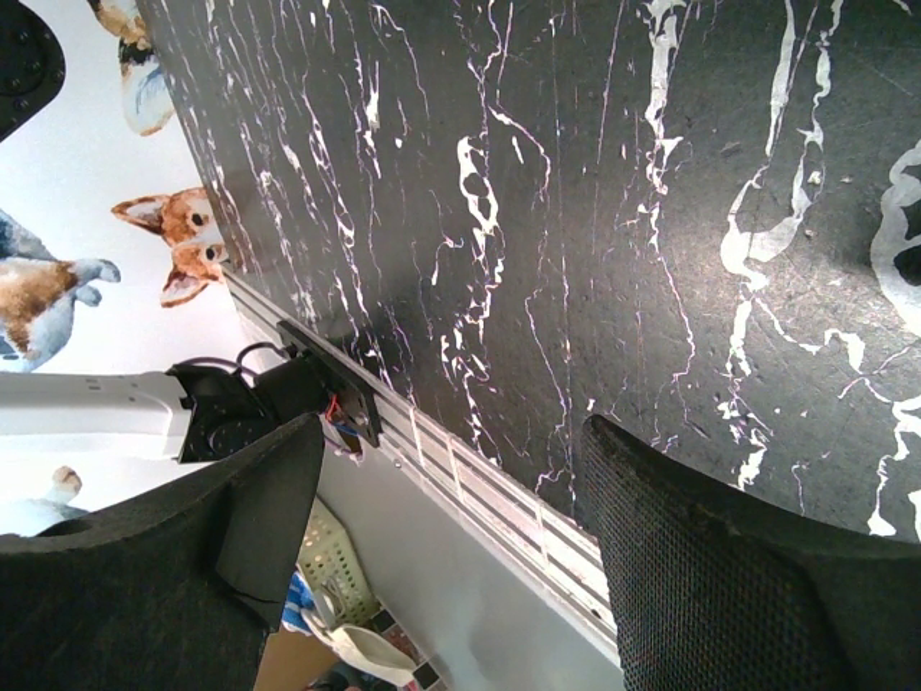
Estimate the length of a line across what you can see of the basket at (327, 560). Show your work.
Physical span ~ 7.5 cm
Edges: (306, 576), (354, 554)
Span in pixels = sqrt((354 - 306)**2 + (576 - 554)**2) = 53 px
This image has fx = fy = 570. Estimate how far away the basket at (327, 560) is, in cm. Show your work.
Depth = focal length * physical span / span in pixels = 570 * 7.5 / 53 = 80.7 cm
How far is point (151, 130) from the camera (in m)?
0.677
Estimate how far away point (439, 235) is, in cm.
29.8
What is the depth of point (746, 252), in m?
0.166
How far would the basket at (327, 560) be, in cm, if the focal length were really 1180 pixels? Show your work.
Depth = focal length * physical span / span in pixels = 1180 * 7.5 / 53 = 167.0 cm
